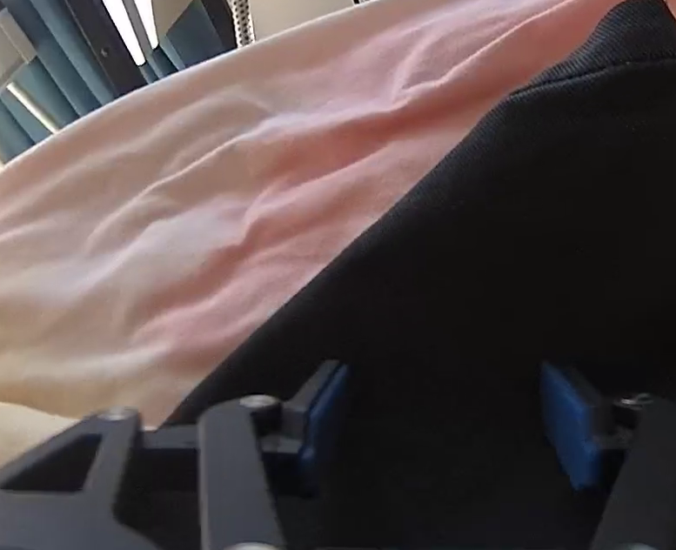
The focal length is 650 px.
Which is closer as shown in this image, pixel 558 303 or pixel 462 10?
pixel 558 303

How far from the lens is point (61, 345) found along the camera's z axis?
29.0 centimetres

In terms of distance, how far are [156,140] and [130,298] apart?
0.340 ft

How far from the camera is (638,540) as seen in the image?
58mm

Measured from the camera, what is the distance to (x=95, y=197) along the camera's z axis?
13.62 inches

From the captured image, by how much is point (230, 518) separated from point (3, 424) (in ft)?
0.846

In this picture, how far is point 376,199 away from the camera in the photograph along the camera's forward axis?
0.799 ft

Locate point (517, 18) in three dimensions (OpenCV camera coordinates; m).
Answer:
(0.076, -0.111, 0.258)

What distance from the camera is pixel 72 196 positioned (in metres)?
0.359

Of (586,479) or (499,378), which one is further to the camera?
(499,378)

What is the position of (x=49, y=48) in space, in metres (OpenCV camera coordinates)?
(-0.826, -0.601, 1.602)

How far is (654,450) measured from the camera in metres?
0.077

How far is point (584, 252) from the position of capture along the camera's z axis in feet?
0.466

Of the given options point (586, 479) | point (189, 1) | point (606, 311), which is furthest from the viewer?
point (189, 1)

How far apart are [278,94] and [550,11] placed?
0.139 m

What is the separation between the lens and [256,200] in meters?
0.277

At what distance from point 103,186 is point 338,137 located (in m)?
0.154

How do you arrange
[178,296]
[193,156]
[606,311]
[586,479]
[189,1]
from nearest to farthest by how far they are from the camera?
[586,479], [606,311], [178,296], [193,156], [189,1]

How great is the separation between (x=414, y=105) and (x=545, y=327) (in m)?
0.140

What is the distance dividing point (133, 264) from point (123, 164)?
0.266ft

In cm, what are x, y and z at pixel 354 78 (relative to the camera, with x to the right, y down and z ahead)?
(0.6, -9.1, 29.2)

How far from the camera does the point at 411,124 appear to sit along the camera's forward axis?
256 millimetres

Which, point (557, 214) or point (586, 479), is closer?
point (586, 479)
